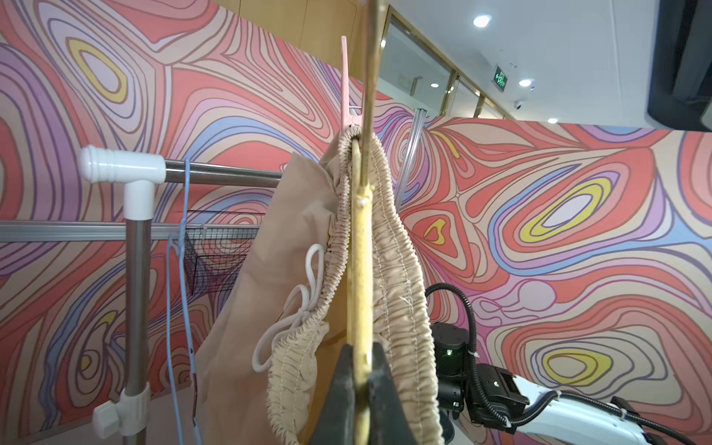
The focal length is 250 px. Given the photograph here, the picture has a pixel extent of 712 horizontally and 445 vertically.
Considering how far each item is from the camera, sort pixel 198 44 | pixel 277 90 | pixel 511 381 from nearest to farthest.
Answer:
pixel 511 381
pixel 198 44
pixel 277 90

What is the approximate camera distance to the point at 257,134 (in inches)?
26.99

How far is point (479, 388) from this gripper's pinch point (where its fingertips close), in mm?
401

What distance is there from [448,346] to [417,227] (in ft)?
2.171

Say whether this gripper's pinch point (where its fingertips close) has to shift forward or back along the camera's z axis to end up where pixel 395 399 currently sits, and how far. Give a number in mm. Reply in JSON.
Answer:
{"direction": "back", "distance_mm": 28}

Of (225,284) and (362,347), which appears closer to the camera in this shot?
(362,347)

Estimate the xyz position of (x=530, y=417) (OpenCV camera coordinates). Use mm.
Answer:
(262, 282, 377)

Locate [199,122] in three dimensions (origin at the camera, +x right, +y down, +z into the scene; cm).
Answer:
(-37.6, -21.4, 59.3)

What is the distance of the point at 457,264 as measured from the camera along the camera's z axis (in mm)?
889

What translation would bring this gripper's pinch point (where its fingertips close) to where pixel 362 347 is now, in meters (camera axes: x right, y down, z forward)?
(0.002, -0.012, -0.017)

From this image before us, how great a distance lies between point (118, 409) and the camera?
284mm

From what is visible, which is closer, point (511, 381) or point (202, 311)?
point (511, 381)

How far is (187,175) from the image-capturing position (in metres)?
0.269

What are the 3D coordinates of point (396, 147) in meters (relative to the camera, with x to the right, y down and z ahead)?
(0.159, -0.274, 1.020)

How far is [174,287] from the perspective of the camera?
2.164 feet

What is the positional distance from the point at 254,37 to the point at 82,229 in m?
0.544

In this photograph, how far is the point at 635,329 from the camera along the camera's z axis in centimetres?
57.6

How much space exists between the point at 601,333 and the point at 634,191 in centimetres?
33.3

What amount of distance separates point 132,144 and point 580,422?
94.3cm

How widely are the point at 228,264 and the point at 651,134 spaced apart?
110.3cm

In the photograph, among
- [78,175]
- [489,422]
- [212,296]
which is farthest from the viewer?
[212,296]

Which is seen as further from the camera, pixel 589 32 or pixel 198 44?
pixel 589 32

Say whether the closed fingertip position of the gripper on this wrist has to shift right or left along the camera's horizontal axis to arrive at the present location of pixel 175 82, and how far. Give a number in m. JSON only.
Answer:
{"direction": "left", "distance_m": 0.399}

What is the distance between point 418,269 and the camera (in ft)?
0.338

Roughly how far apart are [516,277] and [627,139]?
1.344 feet

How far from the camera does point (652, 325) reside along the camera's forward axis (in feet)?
1.829

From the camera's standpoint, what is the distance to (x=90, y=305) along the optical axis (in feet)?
1.838
